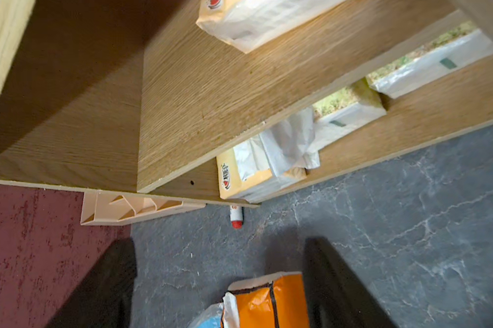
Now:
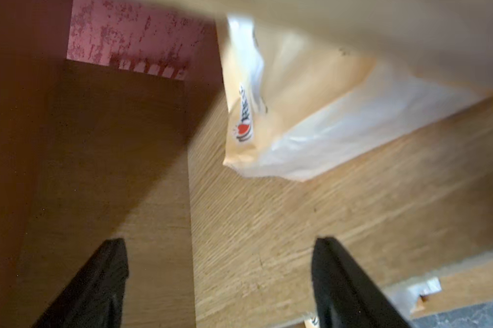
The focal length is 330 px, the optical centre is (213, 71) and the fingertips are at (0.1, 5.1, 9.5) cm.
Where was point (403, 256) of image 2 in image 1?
[302, 86]
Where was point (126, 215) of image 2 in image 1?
[87, 87]
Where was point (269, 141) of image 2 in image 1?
[234, 3]
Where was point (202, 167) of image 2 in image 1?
[158, 60]
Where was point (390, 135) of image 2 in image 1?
[311, 10]
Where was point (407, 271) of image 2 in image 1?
[302, 93]
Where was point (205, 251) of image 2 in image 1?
[153, 121]
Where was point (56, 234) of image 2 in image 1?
[25, 86]
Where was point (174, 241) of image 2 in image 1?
[126, 114]
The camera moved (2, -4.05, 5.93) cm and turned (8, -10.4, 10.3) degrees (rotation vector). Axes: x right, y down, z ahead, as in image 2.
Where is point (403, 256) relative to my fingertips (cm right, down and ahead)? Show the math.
Same point in image 1: (302, 86)
Lens distortion: small
Without the rotation = (302, 86) rotated by (-8, 10.4, -10.3) degrees = (378, 112)
Parallax in y = 112 − 256 = -144 px
Pixels from centre = 112 − 71 = 41 px
Depth = (focal length × move down − pixels from centre × move ahead) / parallax = (330 × (-4.05) − 41 × 5.93) / (-144) = (-1336.5 − 243.13) / (-144) = -1579.63 / (-144) = 11.0 cm
Right of the camera ≈ 6.4 cm
Down from the camera ≈ 5.8 cm
From the fingertips = (right, down, depth) − fingertips = (6.4, 5.8, 11.0) − (0.1, 5.1, 9.5) = (6.3, 0.7, 1.5) cm
Between the fingers? no
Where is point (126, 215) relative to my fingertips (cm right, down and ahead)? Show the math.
Same point in image 1: (87, 87)
Lens distortion: small, but non-square pixels can throw off triangulation
Depth ≈ 30.3 cm
Right of the camera ≈ -8.0 cm
Down from the camera ≈ 12.4 cm
From the fingertips = (right, down, depth) − fingertips = (-8.0, 12.4, 30.3) − (0.1, 5.1, 9.5) = (-8.1, 7.3, 20.8) cm
Between the fingers? no
